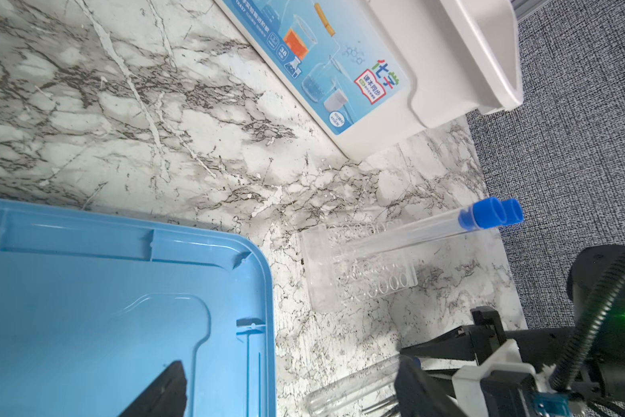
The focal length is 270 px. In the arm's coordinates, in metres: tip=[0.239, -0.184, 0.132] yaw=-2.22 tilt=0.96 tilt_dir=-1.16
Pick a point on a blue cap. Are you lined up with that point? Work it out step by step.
Blue cap: at (488, 210)
Where the gripper would land if lowered straight down: (189, 349)
Offset right in the picture ≈ 0.111 m
Offset up in the picture ≈ 0.072 m
Picture right, in the arm's axes = (cos(yaw), sin(yaw)) = (cos(-2.22), sin(-2.22)) = (-0.605, -0.797)
Picture up, in the arm's axes = (-sin(yaw), cos(yaw)) = (0.797, -0.605)
Move = offset right × picture right + offset up × picture up = 0.111 × (-0.605, -0.797) + 0.072 × (0.797, -0.605) = (-0.010, -0.132) m
New position = tip + move = (0.239, -0.184) + (-0.010, -0.132) = (0.229, -0.316) m
Length of the move = √((-0.010)² + (-0.132)²) = 0.132 m
Lined up (within 0.02 m)? 0.132 ≥ 0.02, so no
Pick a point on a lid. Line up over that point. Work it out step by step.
Lid: at (54, 303)
Where the gripper would land if lowered straight down: (189, 349)
Offset right in the picture ≈ -0.079 m
Offset up in the picture ≈ 0.027 m
Picture right, in the arm's axes = (cos(yaw), sin(yaw)) = (cos(-2.22), sin(-2.22)) = (-0.605, -0.797)
Picture up, in the arm's axes = (-sin(yaw), cos(yaw)) = (0.797, -0.605)
Move = offset right × picture right + offset up × picture up = -0.079 × (-0.605, -0.797) + 0.027 × (0.797, -0.605) = (0.069, 0.047) m
New position = tip + move = (0.239, -0.184) + (0.069, 0.047) = (0.308, -0.137) m
Length of the move = √(0.069² + 0.047²) = 0.083 m
Lined up to begin with (within 0.02 m)? 0.083 ≥ 0.02, so no
